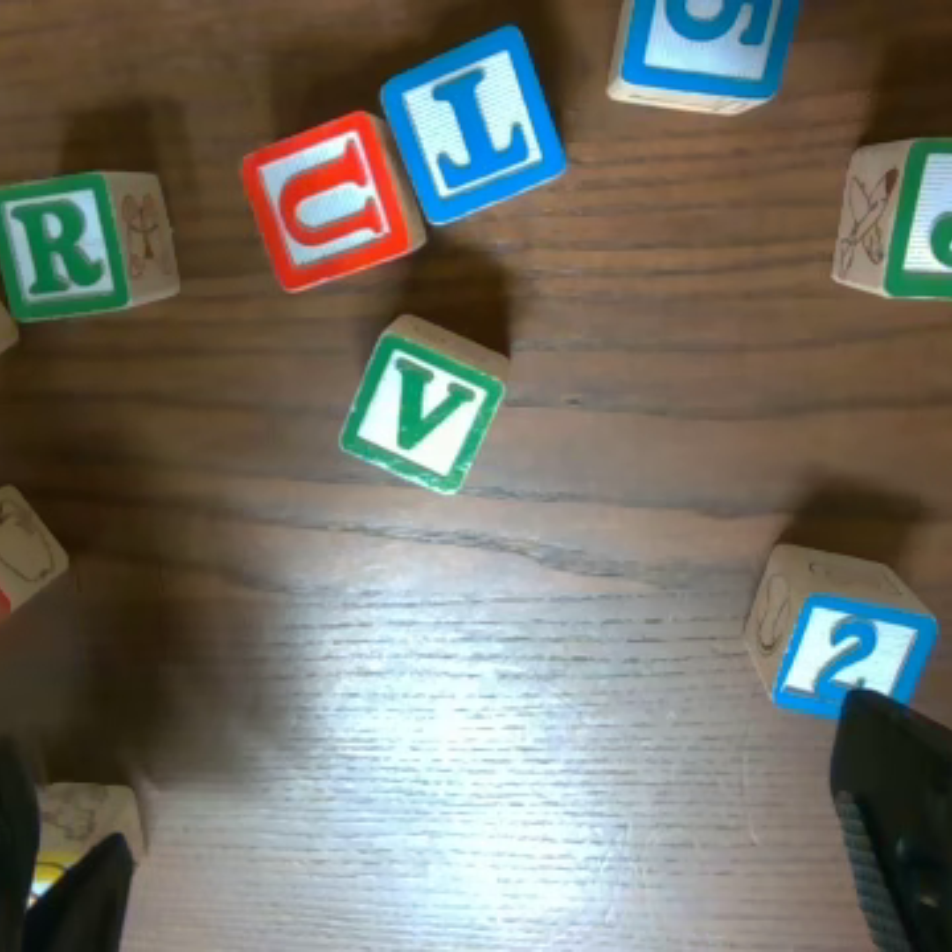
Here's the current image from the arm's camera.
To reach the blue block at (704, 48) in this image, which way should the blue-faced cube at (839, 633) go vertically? Up
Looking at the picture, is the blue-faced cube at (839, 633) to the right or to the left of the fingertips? Right
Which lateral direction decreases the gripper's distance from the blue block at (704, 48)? Right
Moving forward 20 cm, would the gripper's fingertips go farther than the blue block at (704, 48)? Yes
